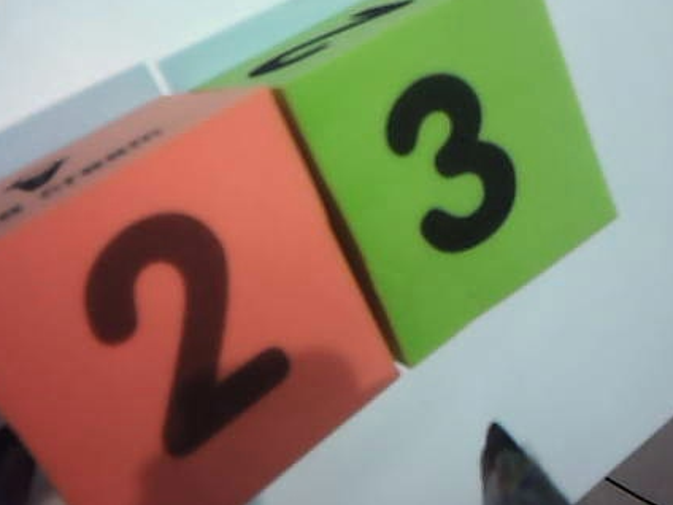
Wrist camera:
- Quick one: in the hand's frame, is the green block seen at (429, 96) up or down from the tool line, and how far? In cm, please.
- Move the gripper 3.4 cm up.
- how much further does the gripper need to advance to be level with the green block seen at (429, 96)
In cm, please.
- That'd be 3.7 cm.
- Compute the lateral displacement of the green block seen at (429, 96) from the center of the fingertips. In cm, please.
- From here, 2.5 cm to the right.
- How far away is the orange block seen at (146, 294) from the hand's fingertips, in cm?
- Roughly 2.5 cm.
